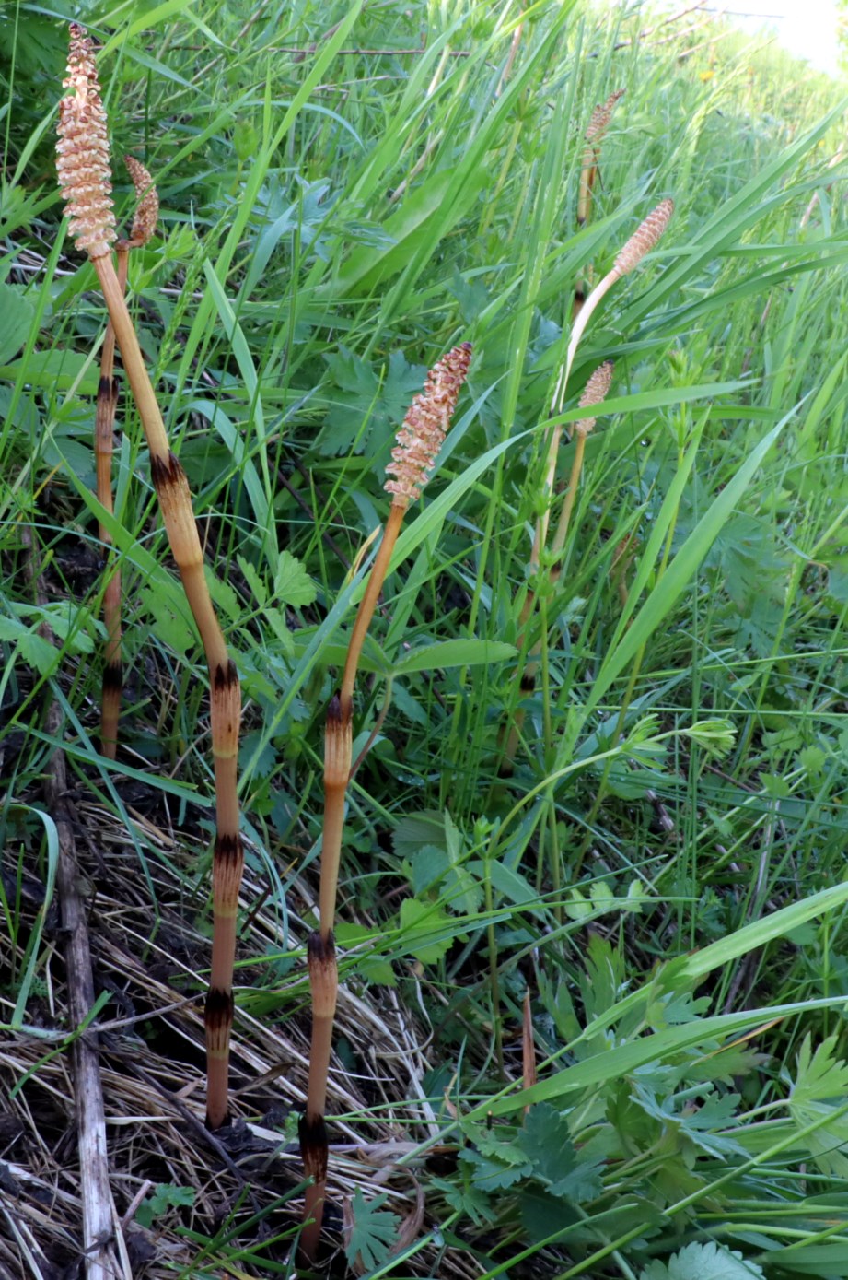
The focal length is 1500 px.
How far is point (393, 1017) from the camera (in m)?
0.414
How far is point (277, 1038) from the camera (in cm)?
38.2
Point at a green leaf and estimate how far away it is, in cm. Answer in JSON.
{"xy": [678, 572], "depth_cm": 40.6}
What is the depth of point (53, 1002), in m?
0.367
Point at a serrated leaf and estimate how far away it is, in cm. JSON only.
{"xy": [556, 1156], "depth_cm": 34.3}
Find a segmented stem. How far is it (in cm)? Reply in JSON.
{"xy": [338, 766], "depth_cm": 30.6}
